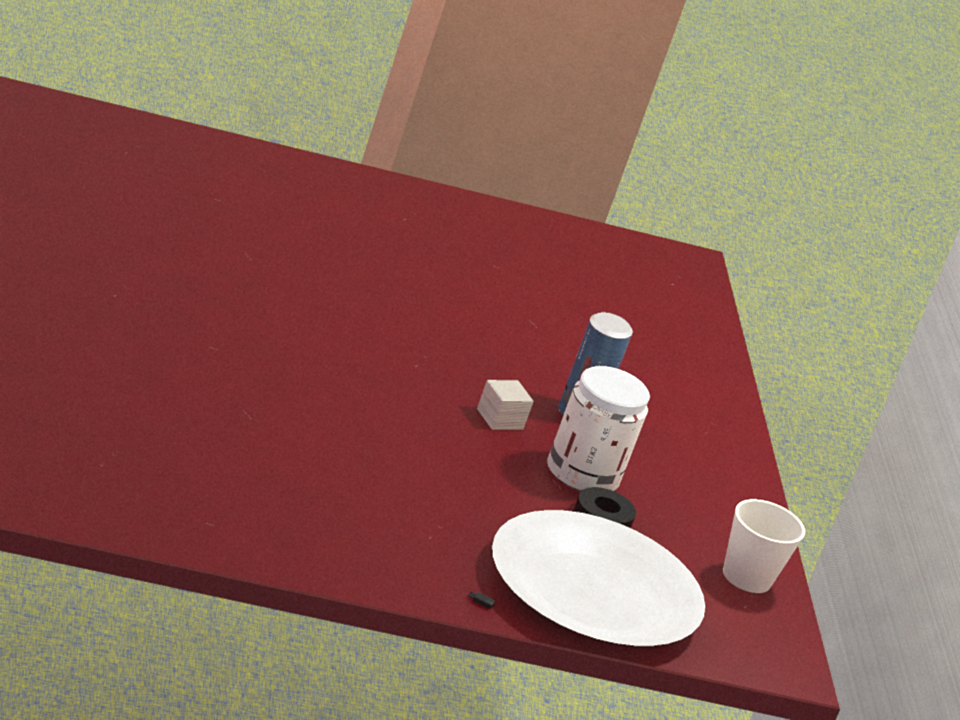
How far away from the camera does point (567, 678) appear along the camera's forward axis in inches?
191.07

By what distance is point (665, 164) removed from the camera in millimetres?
6551

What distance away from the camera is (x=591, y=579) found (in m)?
3.55

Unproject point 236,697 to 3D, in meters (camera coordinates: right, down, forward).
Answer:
(-0.347, 0.481, 4.562)

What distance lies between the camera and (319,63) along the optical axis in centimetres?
646.7

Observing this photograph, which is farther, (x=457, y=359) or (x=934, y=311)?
(x=934, y=311)

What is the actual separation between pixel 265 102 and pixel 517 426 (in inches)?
100.72

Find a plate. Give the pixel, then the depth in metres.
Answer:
(598, 577), 3.562 metres

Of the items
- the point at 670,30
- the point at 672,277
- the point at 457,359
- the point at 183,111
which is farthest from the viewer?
the point at 183,111

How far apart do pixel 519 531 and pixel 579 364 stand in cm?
32.0

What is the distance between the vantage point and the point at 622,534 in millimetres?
3624

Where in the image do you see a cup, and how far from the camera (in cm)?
[760, 544], 359.7 cm

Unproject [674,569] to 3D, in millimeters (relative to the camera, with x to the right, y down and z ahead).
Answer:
(218, 235, 3594)

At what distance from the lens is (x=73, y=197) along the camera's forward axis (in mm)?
3956

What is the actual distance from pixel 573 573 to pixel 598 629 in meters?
0.10

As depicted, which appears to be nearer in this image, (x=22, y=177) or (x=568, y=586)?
(x=568, y=586)

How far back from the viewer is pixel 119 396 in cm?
359.3

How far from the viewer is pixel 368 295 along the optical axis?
396.8 centimetres

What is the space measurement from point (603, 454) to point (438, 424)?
205 millimetres
